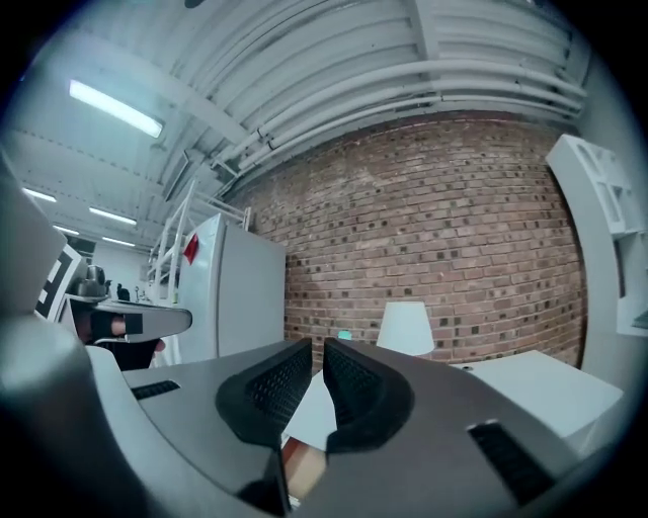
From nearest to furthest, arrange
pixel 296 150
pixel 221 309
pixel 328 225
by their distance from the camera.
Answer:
pixel 221 309
pixel 328 225
pixel 296 150

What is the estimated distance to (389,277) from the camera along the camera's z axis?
0.81 meters

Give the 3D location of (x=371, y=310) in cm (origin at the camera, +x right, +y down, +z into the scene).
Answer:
(27.2, 27.5, 81.6)

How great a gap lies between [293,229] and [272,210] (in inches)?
13.44

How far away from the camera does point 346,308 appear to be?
879mm

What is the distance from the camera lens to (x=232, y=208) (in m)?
1.21

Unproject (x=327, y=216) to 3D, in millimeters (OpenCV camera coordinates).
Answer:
(34, -319, 1054)

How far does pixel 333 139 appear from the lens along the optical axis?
1180 millimetres

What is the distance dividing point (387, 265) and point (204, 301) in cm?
93.4

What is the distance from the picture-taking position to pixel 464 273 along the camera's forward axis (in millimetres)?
625

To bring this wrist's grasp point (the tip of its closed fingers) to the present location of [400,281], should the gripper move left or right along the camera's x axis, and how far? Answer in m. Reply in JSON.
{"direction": "right", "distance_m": 0.428}

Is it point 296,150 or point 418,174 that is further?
point 296,150

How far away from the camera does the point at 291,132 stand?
1.06m

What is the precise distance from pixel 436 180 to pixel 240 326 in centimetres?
138.5

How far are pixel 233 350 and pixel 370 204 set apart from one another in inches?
44.12

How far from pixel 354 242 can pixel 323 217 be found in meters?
0.31

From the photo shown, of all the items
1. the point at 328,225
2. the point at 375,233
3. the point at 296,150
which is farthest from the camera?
the point at 296,150

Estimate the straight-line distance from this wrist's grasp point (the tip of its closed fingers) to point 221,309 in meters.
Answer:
0.69

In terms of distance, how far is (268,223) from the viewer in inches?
51.93

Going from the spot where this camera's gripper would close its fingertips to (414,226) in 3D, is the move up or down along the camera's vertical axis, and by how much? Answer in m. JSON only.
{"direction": "up", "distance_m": 0.253}

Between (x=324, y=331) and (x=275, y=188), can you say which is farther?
(x=275, y=188)

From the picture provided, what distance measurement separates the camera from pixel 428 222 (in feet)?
2.46

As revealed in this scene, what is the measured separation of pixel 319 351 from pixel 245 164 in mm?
1825

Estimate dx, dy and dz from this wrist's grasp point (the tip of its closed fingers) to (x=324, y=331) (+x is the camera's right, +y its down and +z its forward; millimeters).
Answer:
(19, 389, 804)

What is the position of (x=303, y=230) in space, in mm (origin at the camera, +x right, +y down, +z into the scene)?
(-145, -232, 1127)

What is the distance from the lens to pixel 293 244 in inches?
45.15

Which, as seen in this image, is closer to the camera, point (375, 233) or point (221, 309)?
point (221, 309)
